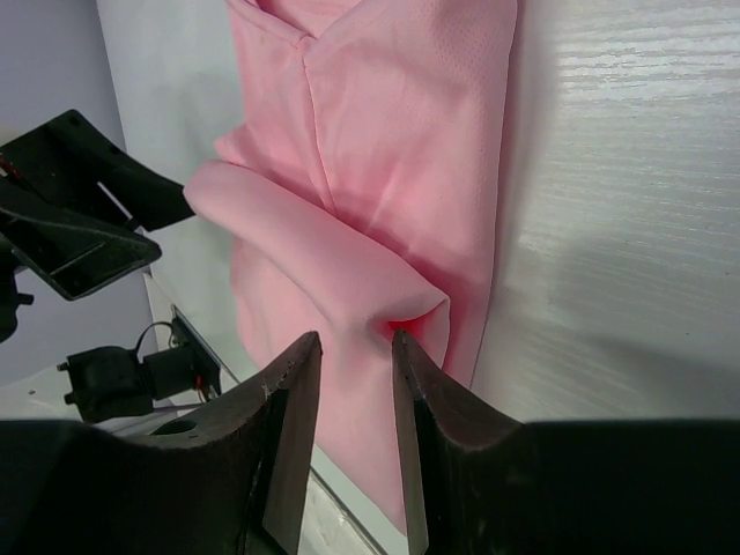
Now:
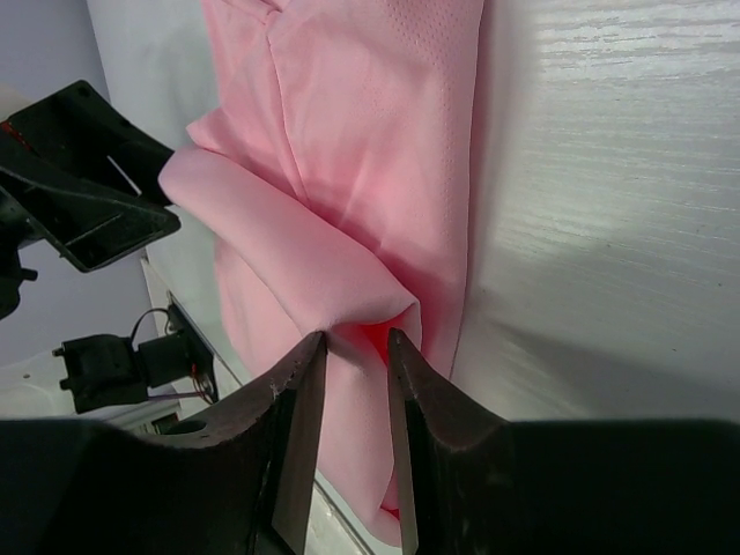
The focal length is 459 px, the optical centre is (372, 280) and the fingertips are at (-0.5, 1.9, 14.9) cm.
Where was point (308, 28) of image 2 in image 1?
[344, 52]
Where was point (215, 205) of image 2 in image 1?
[246, 214]
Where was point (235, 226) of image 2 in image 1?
[267, 233]
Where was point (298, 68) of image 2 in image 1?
[332, 88]
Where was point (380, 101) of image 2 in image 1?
[414, 118]
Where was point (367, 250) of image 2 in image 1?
[394, 253]
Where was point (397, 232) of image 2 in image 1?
[425, 237]
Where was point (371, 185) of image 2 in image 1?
[400, 195]
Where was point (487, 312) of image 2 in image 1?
[511, 308]
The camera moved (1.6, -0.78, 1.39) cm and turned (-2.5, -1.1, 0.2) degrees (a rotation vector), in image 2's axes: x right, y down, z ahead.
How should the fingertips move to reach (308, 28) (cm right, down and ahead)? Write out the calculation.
Match in image 1: (344, 52)
Lens distortion: small
Corrected for the turn = (344, 52) rotated by (2.5, 1.1, -0.2) degrees = (351, 27)
Parallax in x = 351 - 308 = 43 px
Pixels from centre = 351 - 372 = -21 px
Depth = (focal length × move right - pixels from centre × move ahead) / parallax = (459 × 1.6 - (-21) × 1.39) / 43 = (734.4 - (-29.19)) / 43 = 763.59 / 43 = 17.8 cm
Right of the camera ≈ -2.5 cm
Down from the camera ≈ -10.0 cm
From the fingertips = (right, down, depth) - fingertips = (-2.5, -10.0, 17.8) - (-0.5, 1.9, 14.9) = (-2.0, -11.9, 2.9) cm
Between the fingers? no
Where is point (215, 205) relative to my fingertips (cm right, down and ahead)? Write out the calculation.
Match in image 1: (246, 214)
Lens distortion: small
Corrected for the turn = (246, 214) rotated by (2.5, 1.1, -0.2) degrees = (254, 194)
Parallax in x = 254 - 215 = 39 px
Pixels from centre = 254 - 372 = -118 px
Depth = (focal length × move right - pixels from centre × move ahead) / parallax = (459 × 1.6 - (-118) × 1.39) / 39 = (734.4 - (-164.02)) / 39 = 898.42 / 39 = 23.0 cm
Right of the camera = (x - centre x) × depth / focal length = (215 - 372) × 23.0 / 459 = -7.9 cm
Down from the camera = (y - centre y) × depth / focal length = (205 - 280) × 23.0 / 459 = -3.8 cm
From the fingertips = (right, down, depth) - fingertips = (-7.9, -3.8, 23.0) - (-0.5, 1.9, 14.9) = (-7.4, -5.7, 8.1) cm
Between the fingers? no
